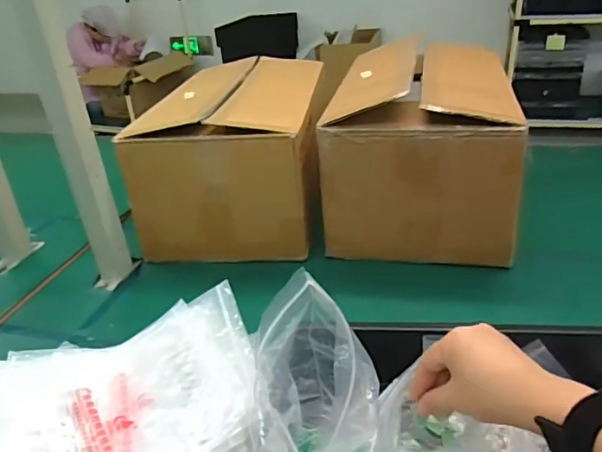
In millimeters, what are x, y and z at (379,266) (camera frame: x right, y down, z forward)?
(137, 70, 900)

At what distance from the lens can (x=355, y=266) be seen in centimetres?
90.4

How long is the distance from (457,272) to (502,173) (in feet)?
0.62

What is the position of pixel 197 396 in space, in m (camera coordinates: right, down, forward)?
(-0.107, 0.175, 0.532)

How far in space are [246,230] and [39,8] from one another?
41.6 centimetres

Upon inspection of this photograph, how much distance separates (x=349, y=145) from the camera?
0.77 meters

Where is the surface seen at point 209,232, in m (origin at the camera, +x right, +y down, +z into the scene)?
(-0.147, 0.010, 0.829)

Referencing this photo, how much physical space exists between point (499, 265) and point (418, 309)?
15.4 cm

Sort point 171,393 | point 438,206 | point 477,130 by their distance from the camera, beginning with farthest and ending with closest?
point 438,206, point 477,130, point 171,393

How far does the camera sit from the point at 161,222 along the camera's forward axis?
84.4 centimetres

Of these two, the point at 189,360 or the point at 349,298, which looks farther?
the point at 349,298

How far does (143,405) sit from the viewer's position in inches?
21.93

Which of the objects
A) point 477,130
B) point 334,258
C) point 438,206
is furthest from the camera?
point 334,258

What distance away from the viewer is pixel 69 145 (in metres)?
0.76

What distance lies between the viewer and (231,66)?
46.15 inches

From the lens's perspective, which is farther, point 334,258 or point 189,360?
point 334,258

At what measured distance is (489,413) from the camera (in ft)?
1.27

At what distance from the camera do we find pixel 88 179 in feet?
2.59

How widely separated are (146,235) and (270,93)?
34.4 centimetres

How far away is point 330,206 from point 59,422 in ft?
1.55

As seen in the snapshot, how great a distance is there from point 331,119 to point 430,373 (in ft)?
1.42

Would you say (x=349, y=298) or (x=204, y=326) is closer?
(x=204, y=326)

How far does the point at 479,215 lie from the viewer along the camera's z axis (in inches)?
31.29
